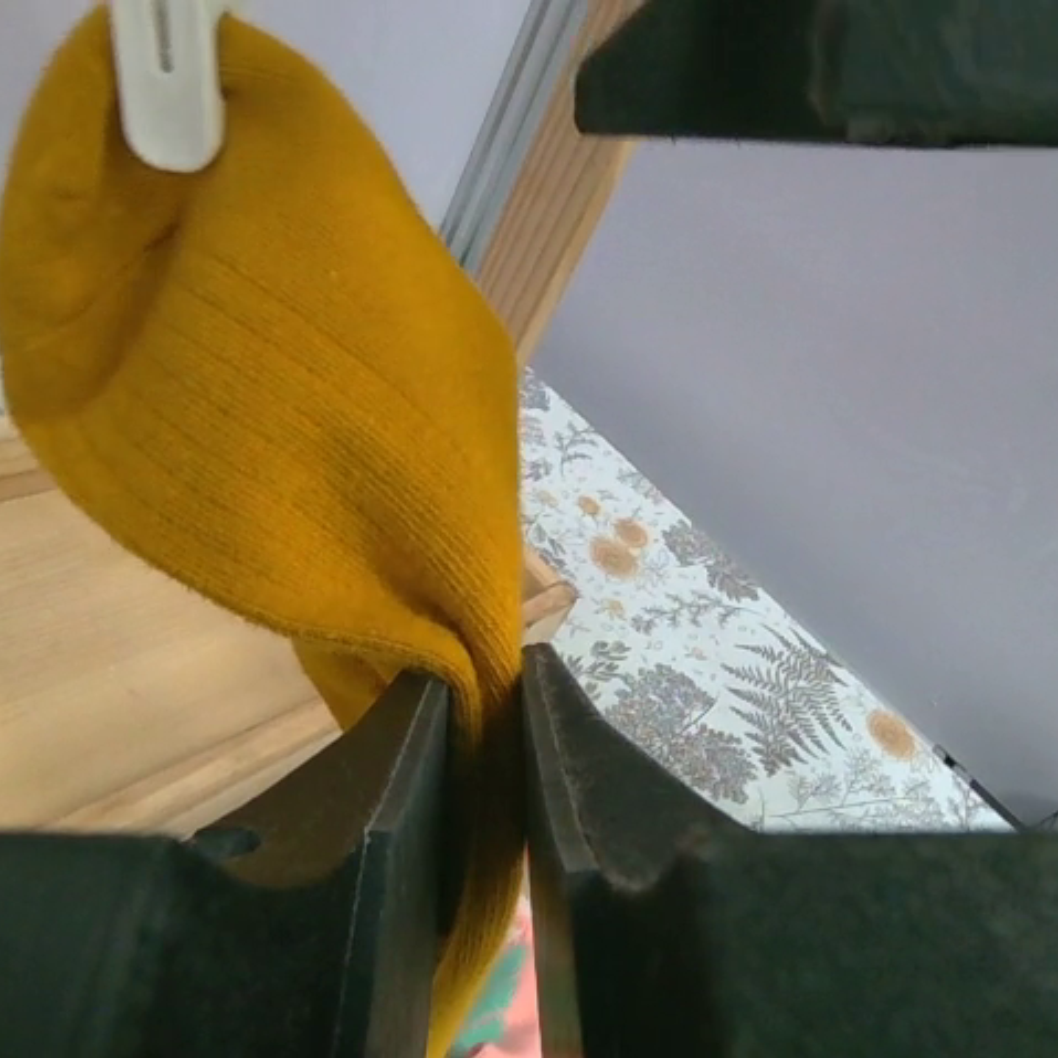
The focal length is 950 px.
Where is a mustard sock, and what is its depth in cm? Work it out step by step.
Position in the image: (255, 347)
Edges: (188, 584), (513, 368)
Size in the image = √((513 − 188)² + (584 − 368)²) = 390 px
Actual size ≈ 5.4 cm
Depth = focal length × actual size / size in the image = 950 × 5.4 / 390 = 13.2 cm
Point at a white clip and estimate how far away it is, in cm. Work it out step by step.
Position in the image: (184, 127)
Edges: (118, 86), (217, 86)
Size in the image = 217 − 118 = 99 px
Actual size ≈ 1.4 cm
Depth = focal length × actual size / size in the image = 950 × 1.4 / 99 = 13.4 cm
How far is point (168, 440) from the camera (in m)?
0.13
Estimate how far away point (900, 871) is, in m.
0.03
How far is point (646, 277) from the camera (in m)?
0.83
